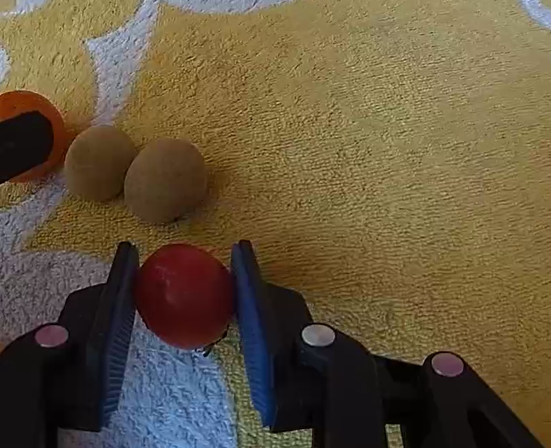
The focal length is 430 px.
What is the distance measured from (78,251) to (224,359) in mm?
66

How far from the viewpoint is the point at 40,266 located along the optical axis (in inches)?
5.59

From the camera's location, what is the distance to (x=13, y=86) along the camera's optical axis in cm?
18.9

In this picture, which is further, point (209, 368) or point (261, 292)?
point (209, 368)

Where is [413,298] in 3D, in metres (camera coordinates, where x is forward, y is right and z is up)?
(0.122, 0.041, -0.023)

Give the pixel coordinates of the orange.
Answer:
(20,105)

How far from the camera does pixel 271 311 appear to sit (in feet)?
0.31

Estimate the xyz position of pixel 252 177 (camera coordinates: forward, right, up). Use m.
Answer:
(0.147, -0.008, 0.016)

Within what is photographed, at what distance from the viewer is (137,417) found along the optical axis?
0.12 metres

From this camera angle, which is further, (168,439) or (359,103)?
(359,103)

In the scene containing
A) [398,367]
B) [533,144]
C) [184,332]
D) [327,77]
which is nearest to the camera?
[398,367]

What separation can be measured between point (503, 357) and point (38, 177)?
0.600 feet

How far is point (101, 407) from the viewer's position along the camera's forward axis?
69 mm

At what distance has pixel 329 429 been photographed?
0.06 meters

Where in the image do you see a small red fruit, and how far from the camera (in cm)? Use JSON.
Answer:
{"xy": [182, 298], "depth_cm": 10.7}

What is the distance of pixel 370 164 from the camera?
0.14m

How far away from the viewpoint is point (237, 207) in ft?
0.47

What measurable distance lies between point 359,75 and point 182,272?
0.341ft

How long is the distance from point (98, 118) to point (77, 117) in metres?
0.01
